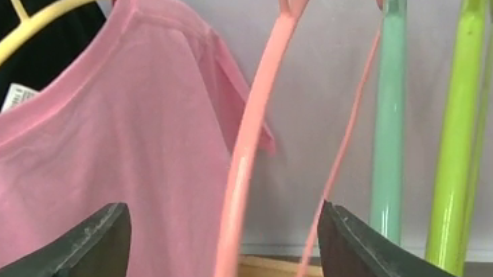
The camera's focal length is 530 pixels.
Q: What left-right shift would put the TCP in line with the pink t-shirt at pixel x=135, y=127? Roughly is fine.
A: The side offset from the fingertips to the pink t-shirt at pixel x=135, y=127 works out to 8 cm to the left.
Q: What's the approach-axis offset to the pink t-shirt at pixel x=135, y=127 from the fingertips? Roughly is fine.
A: The axial distance from the jaws to the pink t-shirt at pixel x=135, y=127 is 22 cm.
